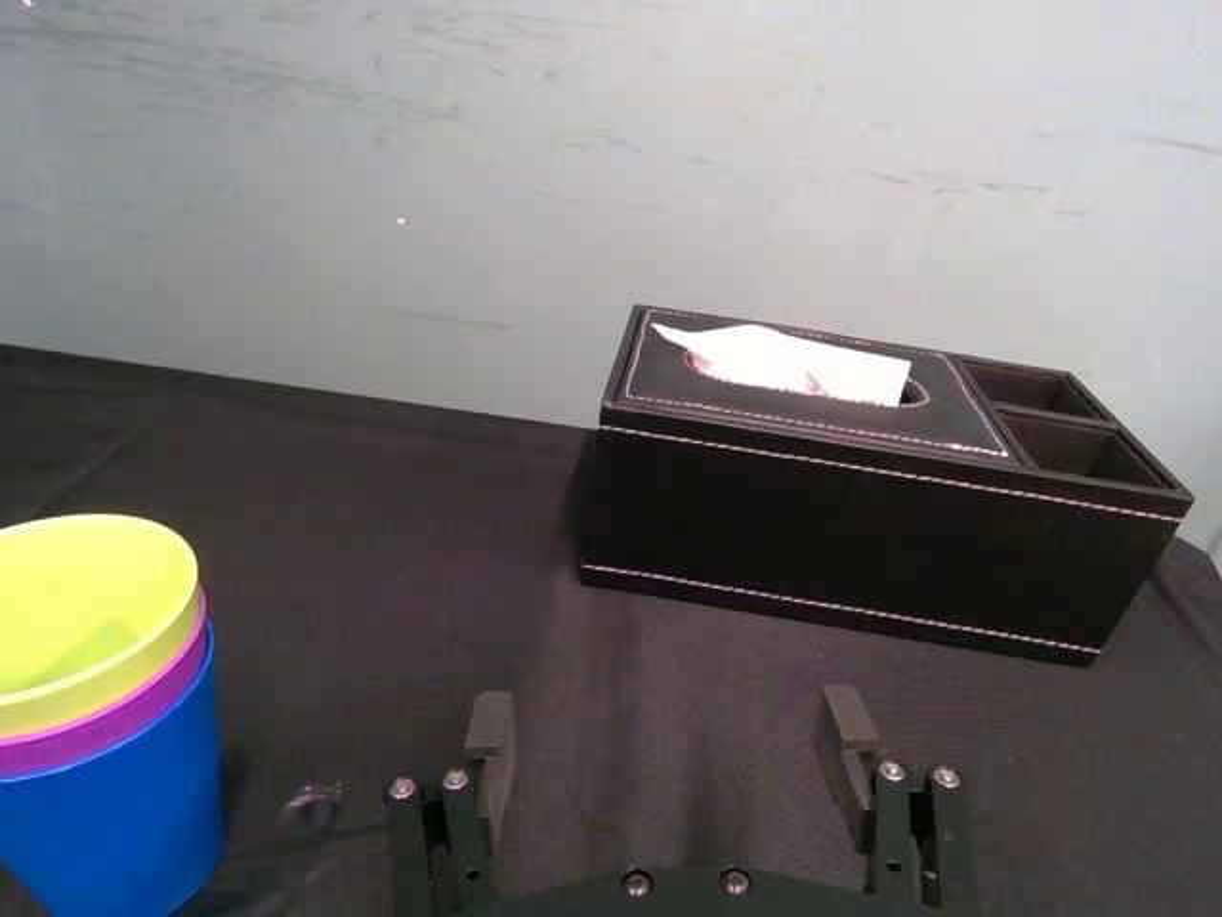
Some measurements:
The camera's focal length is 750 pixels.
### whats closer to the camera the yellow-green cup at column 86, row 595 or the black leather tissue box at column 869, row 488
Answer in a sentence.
That would be the yellow-green cup.

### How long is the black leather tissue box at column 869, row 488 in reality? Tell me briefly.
About 0.239 m.

